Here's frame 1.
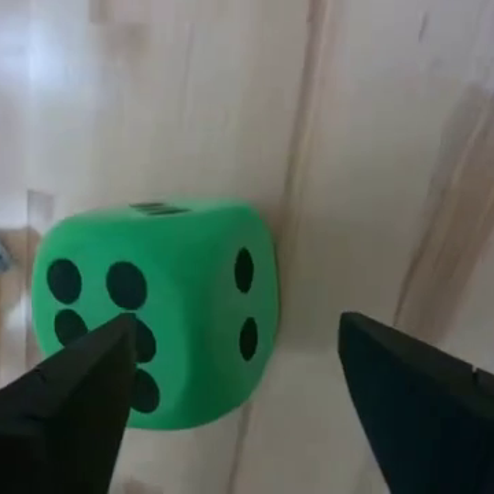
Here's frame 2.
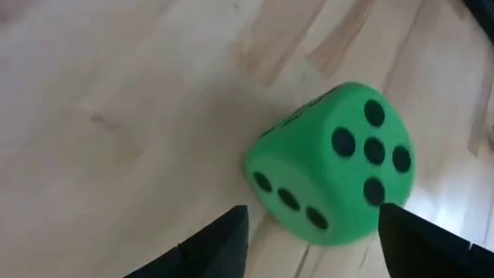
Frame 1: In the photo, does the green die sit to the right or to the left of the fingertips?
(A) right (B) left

(B) left

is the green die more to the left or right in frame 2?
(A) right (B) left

(A) right

